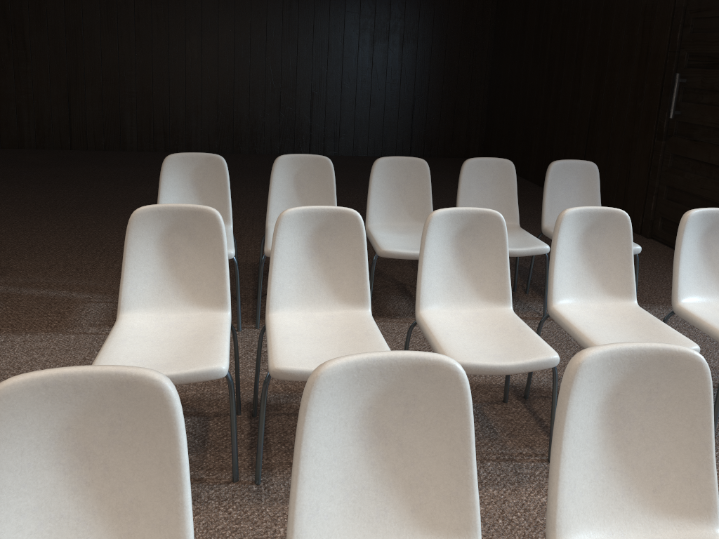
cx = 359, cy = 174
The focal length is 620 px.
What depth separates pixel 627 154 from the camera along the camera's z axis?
229 inches

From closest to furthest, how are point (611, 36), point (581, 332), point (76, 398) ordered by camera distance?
point (76, 398)
point (581, 332)
point (611, 36)

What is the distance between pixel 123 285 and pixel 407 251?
154cm

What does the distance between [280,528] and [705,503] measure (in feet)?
4.13

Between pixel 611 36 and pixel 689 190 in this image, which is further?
pixel 611 36

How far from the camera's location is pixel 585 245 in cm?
279

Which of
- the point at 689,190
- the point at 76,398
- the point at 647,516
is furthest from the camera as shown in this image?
the point at 689,190

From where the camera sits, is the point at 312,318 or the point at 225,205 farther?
the point at 225,205

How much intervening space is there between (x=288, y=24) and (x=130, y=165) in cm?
283

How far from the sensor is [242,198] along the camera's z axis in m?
6.17

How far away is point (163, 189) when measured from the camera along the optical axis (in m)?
3.52

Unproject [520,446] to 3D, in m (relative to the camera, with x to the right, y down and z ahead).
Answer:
(0.65, 1.10, 2.49)

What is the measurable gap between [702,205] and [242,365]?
3.91 metres

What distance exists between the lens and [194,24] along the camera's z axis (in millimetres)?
8212

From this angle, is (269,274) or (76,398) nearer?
(76,398)

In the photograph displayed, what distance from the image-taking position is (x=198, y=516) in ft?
6.66

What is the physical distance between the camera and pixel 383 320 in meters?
3.58

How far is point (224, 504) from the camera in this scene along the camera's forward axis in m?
2.09

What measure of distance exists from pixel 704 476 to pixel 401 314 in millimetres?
2285

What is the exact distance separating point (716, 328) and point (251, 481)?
197cm

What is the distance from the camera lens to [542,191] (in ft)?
23.7

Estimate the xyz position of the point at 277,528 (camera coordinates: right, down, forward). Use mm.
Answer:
(-266, 1151, 2002)

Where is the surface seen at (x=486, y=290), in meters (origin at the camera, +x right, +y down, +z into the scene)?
(0.55, 0.50, 2.66)
